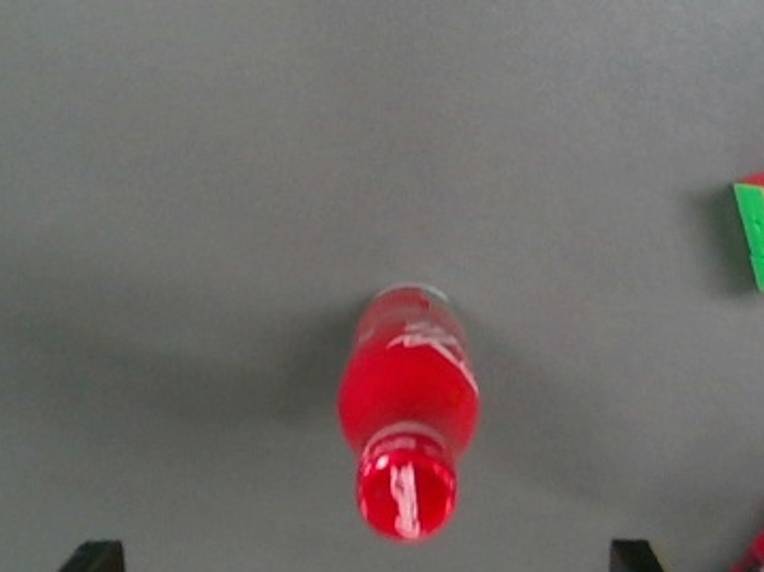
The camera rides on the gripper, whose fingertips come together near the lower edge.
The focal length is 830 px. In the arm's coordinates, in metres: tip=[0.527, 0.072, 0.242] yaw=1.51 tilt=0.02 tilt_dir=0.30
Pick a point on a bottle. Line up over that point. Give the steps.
Bottle: pixel (408, 389)
Spot straight below the gripper: (381, 376)
Gap right in the picture ≈ 0.008 m
Gap up in the picture ≈ -0.003 m
Picture right, in the arm's axes = (cos(yaw), sin(yaw)) = (cos(1.51), sin(1.51)) = (0.061, 0.998)
Picture up, in the arm's axes = (-sin(yaw), cos(yaw)) = (-0.998, 0.061)
Move = gap right · picture right + gap up · picture up = 0.008 · (0.061, 0.998) + (-0.003) · (-0.998, 0.061) = (0.003, 0.008) m
Target = tip + move = (0.527, 0.072) + (0.003, 0.008) = (0.530, 0.080) m
Length of the move = √(0.003² + 0.008²) = 0.009 m
Lined up already (within 0.02 m)? 0.009 < 0.02, so yes
